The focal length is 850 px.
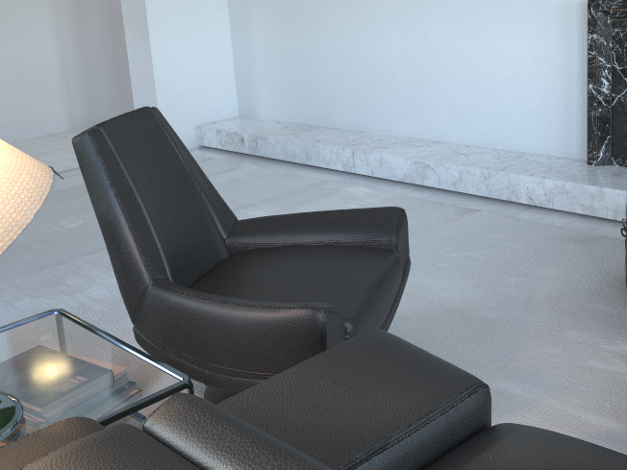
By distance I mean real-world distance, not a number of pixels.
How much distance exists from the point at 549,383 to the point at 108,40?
5.50m

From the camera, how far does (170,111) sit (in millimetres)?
5627

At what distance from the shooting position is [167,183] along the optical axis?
2.44 metres

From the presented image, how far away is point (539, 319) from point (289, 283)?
3.19 feet

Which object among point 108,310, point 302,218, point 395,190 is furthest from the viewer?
point 395,190

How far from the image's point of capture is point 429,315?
9.53 feet

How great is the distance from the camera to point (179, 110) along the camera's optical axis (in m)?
5.67

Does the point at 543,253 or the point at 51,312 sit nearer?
the point at 51,312

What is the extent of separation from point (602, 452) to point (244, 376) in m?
0.84

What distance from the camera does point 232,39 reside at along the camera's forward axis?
585cm

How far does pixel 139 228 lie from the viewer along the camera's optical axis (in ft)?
7.38

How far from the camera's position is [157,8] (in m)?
5.40

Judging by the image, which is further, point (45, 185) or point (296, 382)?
point (296, 382)

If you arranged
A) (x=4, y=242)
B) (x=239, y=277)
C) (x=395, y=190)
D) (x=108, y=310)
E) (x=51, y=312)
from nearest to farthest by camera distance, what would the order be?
(x=4, y=242) → (x=51, y=312) → (x=239, y=277) → (x=108, y=310) → (x=395, y=190)

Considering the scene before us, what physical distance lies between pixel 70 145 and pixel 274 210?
2.64m

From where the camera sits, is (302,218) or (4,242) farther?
(302,218)

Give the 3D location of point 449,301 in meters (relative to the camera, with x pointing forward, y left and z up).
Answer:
(3.02, -0.47, -0.23)

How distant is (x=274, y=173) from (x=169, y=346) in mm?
2869

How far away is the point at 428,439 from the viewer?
60.6 inches

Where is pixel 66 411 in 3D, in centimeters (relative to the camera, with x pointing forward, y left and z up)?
(164, 47, -34)

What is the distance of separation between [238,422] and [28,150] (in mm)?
5507

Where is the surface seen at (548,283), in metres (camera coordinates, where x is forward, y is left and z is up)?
(3.11, -0.84, -0.17)

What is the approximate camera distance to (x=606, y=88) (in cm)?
388
